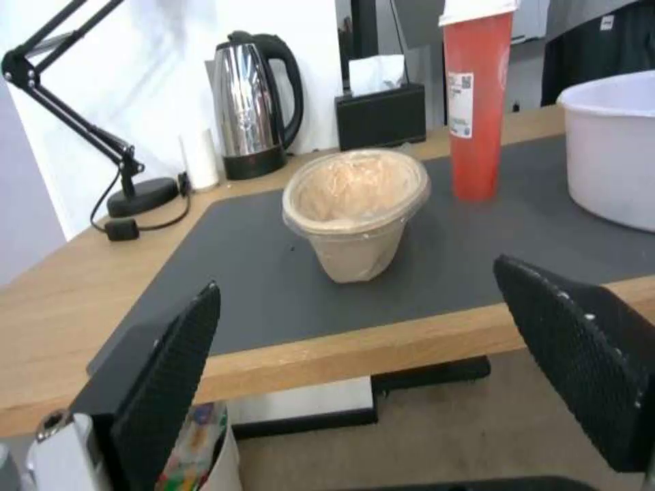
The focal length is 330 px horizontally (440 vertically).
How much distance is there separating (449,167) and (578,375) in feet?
1.784

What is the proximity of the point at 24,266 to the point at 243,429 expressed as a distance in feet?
2.577

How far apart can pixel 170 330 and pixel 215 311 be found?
25 millimetres

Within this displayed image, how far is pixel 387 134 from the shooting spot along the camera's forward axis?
30.54 inches

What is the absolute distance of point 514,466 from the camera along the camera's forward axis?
1.071 meters

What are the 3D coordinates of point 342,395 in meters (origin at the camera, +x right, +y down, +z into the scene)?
(0.063, 0.413, 1.271)

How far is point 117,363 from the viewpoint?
7.7 cm

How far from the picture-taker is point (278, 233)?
484 millimetres

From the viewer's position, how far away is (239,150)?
2.494 ft

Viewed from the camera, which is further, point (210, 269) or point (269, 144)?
point (269, 144)

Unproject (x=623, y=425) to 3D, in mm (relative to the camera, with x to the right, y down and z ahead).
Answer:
(65, 29, 73)

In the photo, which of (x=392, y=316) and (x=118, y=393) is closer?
(x=118, y=393)

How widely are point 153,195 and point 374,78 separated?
1.769 ft

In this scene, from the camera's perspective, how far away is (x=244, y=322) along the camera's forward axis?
320 mm

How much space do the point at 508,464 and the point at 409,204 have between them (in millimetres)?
1094

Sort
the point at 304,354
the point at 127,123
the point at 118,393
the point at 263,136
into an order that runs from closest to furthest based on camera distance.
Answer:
the point at 118,393, the point at 304,354, the point at 263,136, the point at 127,123

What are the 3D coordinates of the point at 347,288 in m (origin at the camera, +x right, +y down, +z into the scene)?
(0.021, 0.029, 0.337)

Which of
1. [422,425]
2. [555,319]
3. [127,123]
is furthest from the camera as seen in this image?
[422,425]

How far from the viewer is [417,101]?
0.756 m

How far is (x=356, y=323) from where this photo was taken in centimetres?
29.0

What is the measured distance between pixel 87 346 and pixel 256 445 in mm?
1012

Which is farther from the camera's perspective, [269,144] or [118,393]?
[269,144]

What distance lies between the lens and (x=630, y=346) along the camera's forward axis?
0.074m
